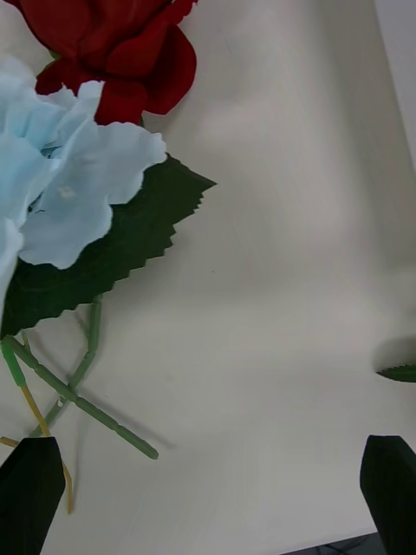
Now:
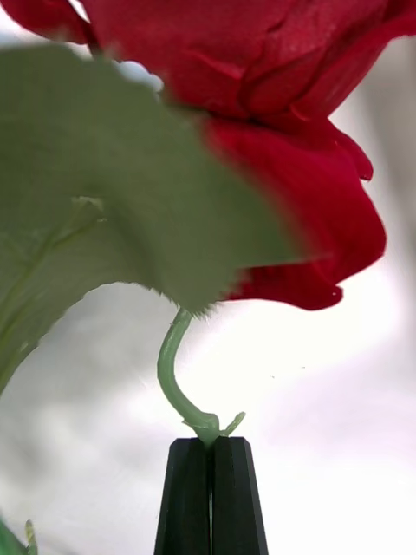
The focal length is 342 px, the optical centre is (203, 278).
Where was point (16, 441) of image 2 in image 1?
out of view
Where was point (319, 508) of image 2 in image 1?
[254, 407]
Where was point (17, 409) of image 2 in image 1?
out of view
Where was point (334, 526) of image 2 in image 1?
[268, 427]
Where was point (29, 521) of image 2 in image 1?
out of view
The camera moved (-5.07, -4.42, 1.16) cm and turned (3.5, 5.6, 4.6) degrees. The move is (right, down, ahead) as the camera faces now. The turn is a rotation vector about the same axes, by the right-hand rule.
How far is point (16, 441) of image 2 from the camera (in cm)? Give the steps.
Same point in image 1: out of view, so can't triangulate
Depth ≈ 18.1 cm
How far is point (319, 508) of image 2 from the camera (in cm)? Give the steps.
Same point in image 1: (254, 407)
Lens distortion: small
With the camera's turn undone = (254, 407) rotated by (-3.5, -5.6, -4.6) degrees = (232, 427)
Shift in x = 232 − 319 = -87 px
Pixels from centre = 232 − 203 = 29 px
Depth = (focal length × move right − pixels from centre × move ahead) ÷ shift = (342 × (-5.07) − 29 × 1.16) ÷ (-87) = (-1733.94 − 33.64) ÷ (-87) = -1767.58 ÷ (-87) = 20.3 cm
